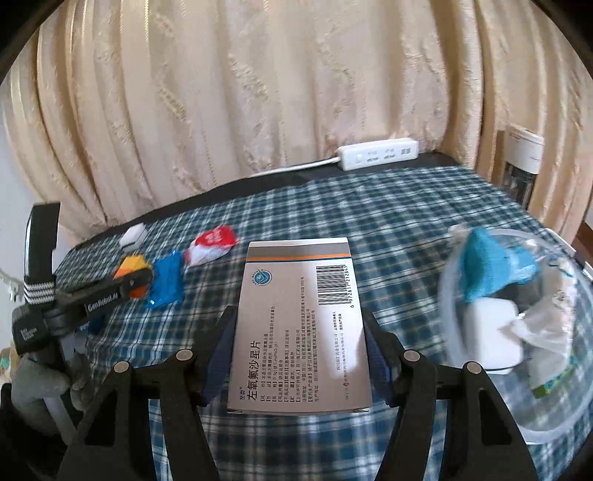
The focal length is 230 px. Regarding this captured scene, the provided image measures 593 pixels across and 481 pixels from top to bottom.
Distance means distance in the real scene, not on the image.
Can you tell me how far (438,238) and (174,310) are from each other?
1.058ft

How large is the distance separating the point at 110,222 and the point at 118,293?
0.505 m

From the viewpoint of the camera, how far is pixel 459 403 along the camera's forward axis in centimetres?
4.9

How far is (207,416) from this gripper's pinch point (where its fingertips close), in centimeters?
12.1

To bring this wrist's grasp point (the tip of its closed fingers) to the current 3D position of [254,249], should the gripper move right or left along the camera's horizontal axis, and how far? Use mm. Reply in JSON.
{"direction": "left", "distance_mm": 27}

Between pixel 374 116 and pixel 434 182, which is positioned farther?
pixel 374 116

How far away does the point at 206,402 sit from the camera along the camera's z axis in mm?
60

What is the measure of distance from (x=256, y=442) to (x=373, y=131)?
1.729 ft

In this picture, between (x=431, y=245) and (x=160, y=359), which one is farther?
(x=431, y=245)

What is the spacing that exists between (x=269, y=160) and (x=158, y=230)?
0.272m

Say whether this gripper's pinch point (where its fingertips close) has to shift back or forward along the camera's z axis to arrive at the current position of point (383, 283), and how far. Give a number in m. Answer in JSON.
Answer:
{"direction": "forward", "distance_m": 0.079}

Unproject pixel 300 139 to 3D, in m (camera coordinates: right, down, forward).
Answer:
(0.007, -0.225, 0.425)

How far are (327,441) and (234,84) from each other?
0.494 metres

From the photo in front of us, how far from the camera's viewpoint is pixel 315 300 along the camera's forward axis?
0.112 metres

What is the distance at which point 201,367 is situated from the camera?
6.8 cm

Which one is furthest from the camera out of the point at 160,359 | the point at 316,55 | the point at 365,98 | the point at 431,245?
the point at 365,98

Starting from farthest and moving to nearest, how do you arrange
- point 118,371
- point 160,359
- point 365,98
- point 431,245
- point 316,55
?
point 365,98
point 316,55
point 431,245
point 160,359
point 118,371

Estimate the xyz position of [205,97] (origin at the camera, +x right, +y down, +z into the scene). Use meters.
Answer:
(-0.169, -0.286, 0.333)

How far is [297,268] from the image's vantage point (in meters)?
0.127

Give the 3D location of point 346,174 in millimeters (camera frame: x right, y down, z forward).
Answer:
(95, -145, 412)

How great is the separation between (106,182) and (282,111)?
45.3 centimetres

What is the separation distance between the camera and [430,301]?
0.180 m

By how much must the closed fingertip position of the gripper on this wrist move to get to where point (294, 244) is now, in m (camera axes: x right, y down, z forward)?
(-0.003, -0.040, 0.009)

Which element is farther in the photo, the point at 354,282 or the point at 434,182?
the point at 434,182

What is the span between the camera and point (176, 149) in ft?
1.310

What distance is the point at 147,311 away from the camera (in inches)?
9.31

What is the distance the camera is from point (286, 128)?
1.333 feet
